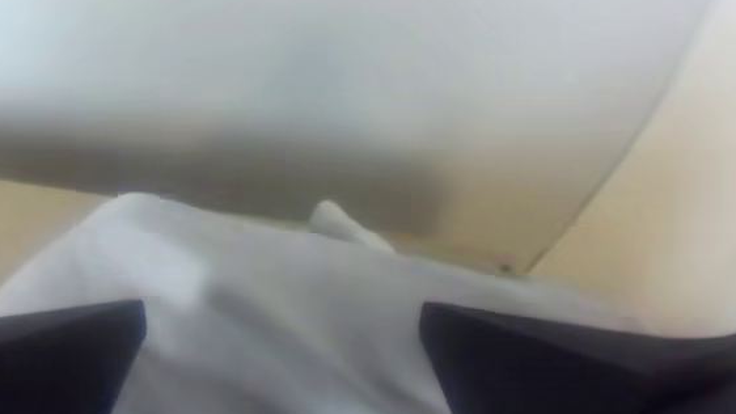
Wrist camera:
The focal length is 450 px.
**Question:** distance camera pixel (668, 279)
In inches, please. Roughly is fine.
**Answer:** 20

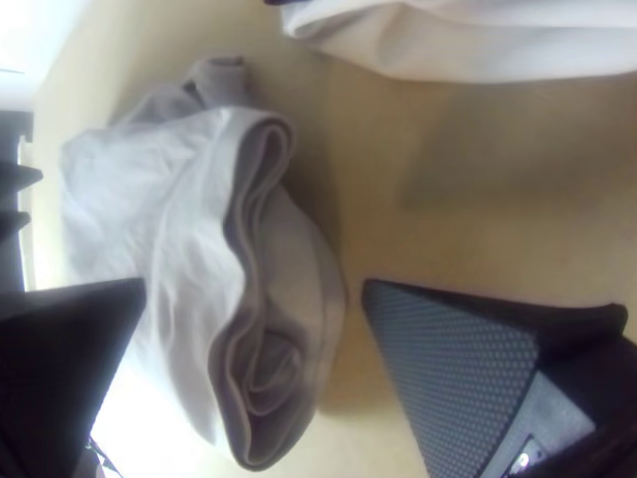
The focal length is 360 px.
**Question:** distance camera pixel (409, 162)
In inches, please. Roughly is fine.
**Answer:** 5

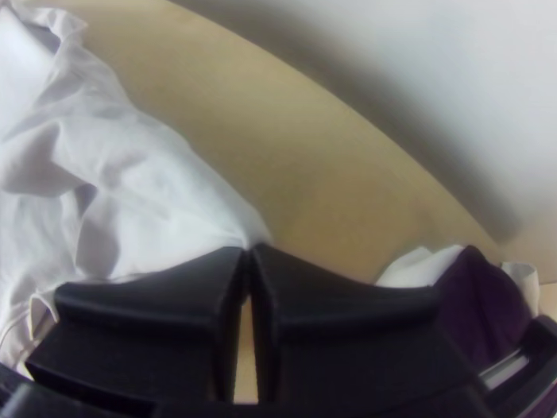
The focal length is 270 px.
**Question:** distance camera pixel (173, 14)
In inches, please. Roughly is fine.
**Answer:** 8

